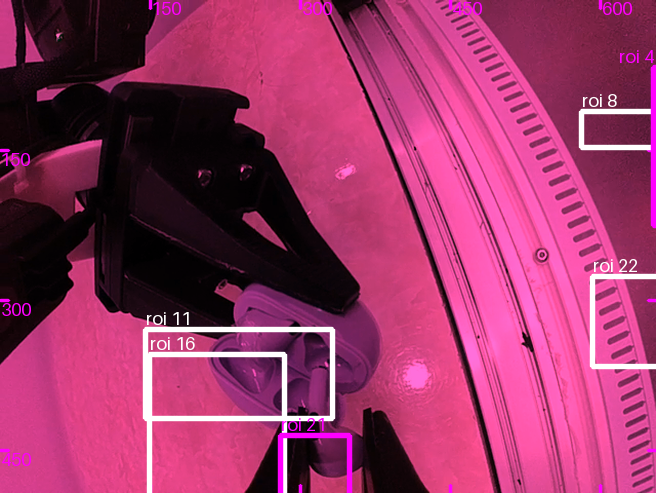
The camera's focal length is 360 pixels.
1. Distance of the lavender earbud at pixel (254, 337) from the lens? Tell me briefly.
Maybe 0.104m.
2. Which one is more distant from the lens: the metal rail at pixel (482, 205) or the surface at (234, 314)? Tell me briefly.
The metal rail at pixel (482, 205) is farther.
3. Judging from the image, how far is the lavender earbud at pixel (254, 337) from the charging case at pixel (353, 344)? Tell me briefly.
Looks like 0.030m.
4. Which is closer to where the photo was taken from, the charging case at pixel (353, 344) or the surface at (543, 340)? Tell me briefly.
The charging case at pixel (353, 344) is in front.
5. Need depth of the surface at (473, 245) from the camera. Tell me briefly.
Close to 0.248m.
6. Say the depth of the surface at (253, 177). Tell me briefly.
It's roughly 0.141m from the lens.
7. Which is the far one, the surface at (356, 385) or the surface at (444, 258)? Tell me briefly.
The surface at (444, 258) is the more distant one.
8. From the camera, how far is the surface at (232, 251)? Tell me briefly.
Estimated at 0.107m.
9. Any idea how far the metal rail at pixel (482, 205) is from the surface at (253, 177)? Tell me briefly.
Best guess: 0.179m.
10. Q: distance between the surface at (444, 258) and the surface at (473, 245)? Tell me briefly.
That's roughly 0.023m.
